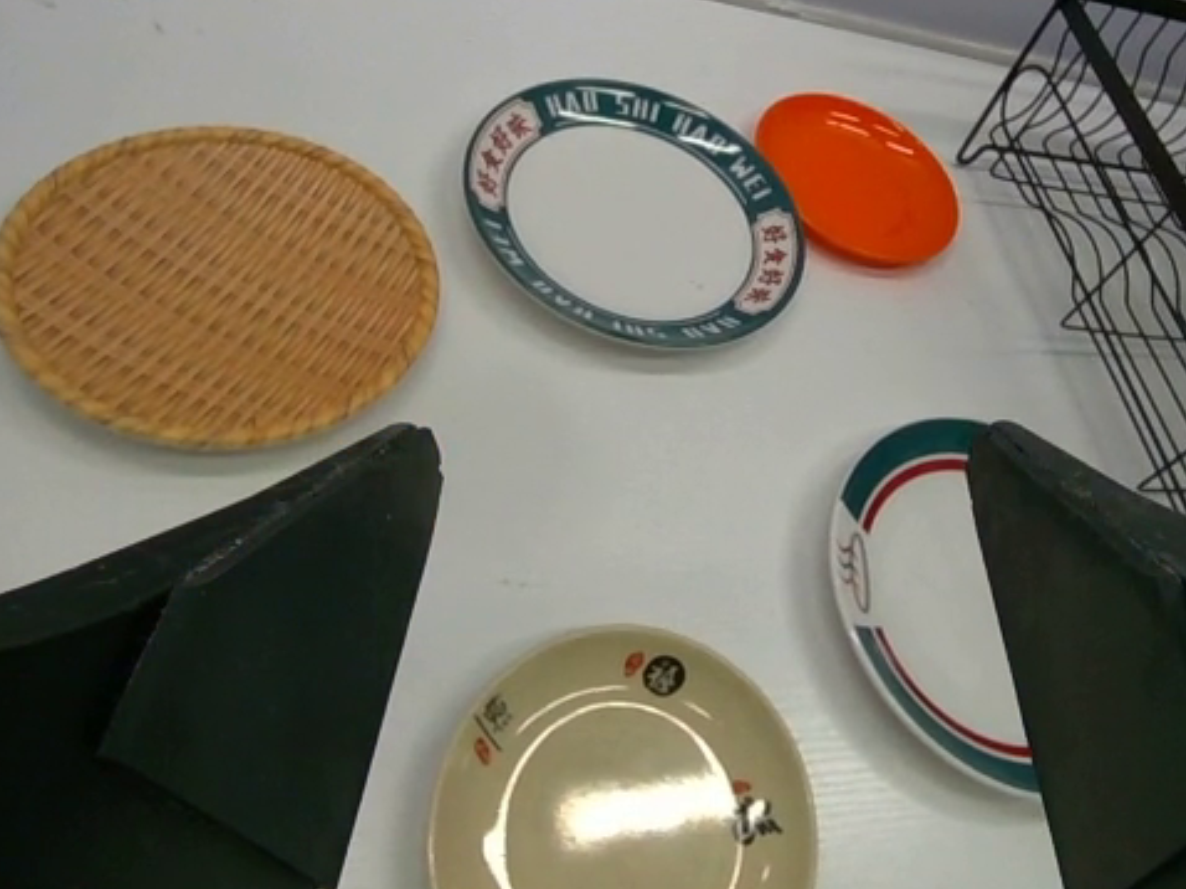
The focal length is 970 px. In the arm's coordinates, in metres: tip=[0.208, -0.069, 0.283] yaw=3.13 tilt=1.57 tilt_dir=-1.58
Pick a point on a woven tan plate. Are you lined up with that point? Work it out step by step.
Woven tan plate: pixel (214, 289)
Where the gripper would land if lowered straight down: (458, 826)
Gap right in the image ≈ -0.146 m
Gap up in the image ≈ 0.209 m
Image right, in the arm's axes = (cos(yaw), sin(yaw)) = (cos(3.13), sin(3.13)) = (-1.000, 0.012)
Image up, in the arm's axes = (-sin(yaw), cos(yaw)) = (-0.012, -1.000)
Move = gap right × image right + gap up × image up = -0.146 × (-1.000, 0.012) + 0.209 × (-0.012, -1.000) = (0.143, -0.211) m
Target = tip + move = (0.208, -0.069) + (0.143, -0.211) = (0.351, -0.280) m
Length of the move = √(0.143² + (-0.211)²) = 0.255 m
Lined up (within 0.02 m)? 0.255 ≥ 0.02, so no
